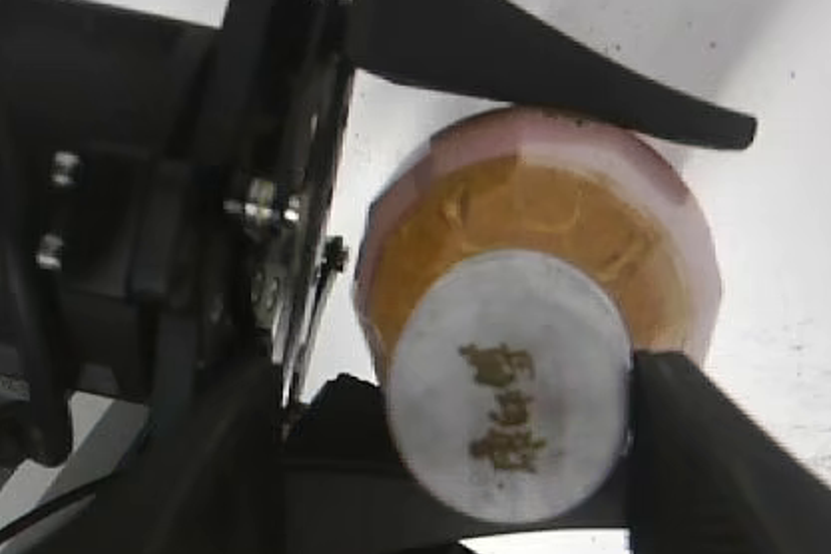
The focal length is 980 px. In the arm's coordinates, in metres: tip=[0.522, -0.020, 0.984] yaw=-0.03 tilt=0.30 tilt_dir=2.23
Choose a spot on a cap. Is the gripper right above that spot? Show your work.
Cap: at (507, 391)
Spot straight below the gripper: (457, 429)
Gap right in the picture ~ 0.007 m
Gap up in the picture ~ 0.008 m
Picture right, in the arm's axes = (cos(yaw), sin(yaw)) = (cos(-0.03), sin(-0.03)) = (1.000, -0.030)
Picture up, in the arm's axes = (-sin(yaw), cos(yaw)) = (0.030, 1.000)
Move = gap right * picture right + gap up * picture up = 0.007 * (1.000, -0.030) + 0.008 * (0.030, 1.000) = (0.007, 0.008) m
Goal = tip + move = (0.522, -0.020) + (0.007, 0.008) = (0.529, -0.012) m
Distance to move = sqrt(0.007**2 + 0.008**2) = 0.011 m
Lined up (within 0.02 m)? 0.011 < 0.02, so yes
